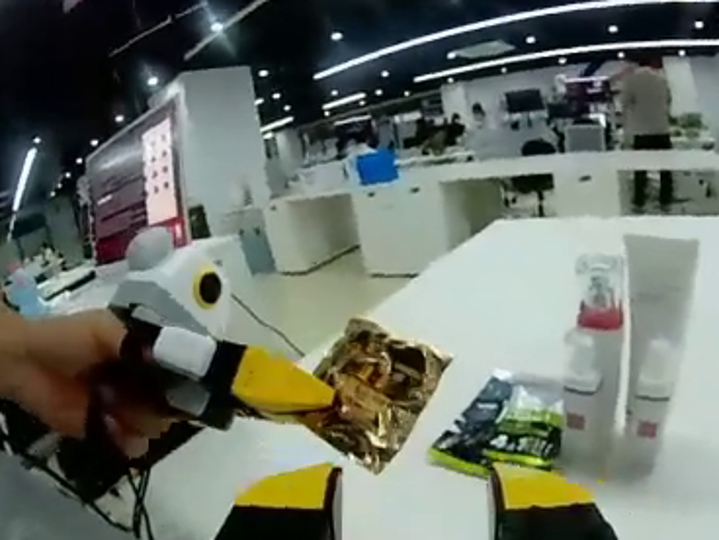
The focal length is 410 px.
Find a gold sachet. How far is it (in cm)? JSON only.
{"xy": [381, 374], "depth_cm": 18.8}
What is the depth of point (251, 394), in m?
0.177
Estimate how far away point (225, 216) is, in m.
4.175
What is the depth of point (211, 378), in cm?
18.0
